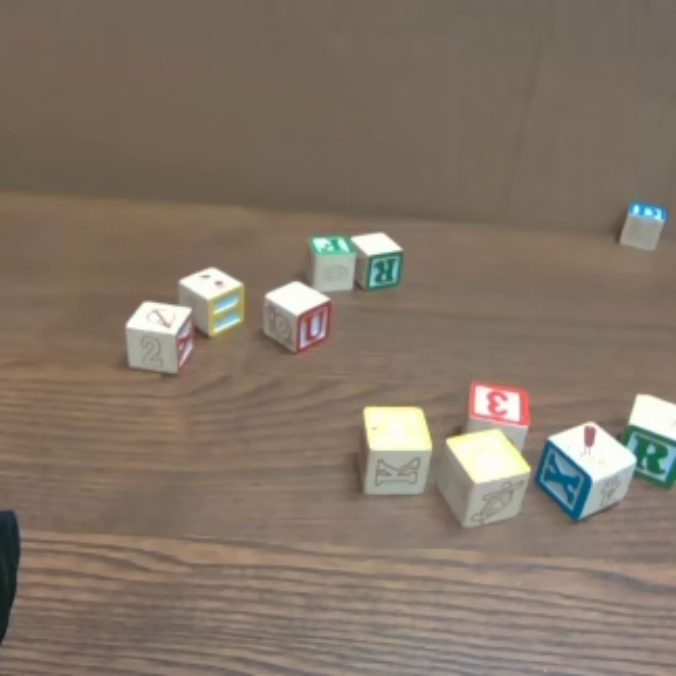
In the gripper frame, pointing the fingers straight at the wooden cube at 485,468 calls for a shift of 7 cm right and 13 cm down.
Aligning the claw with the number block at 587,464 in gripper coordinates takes 12 cm right and 13 cm down.
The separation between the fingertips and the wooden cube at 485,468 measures 23 cm.
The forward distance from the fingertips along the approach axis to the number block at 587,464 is 18 cm.
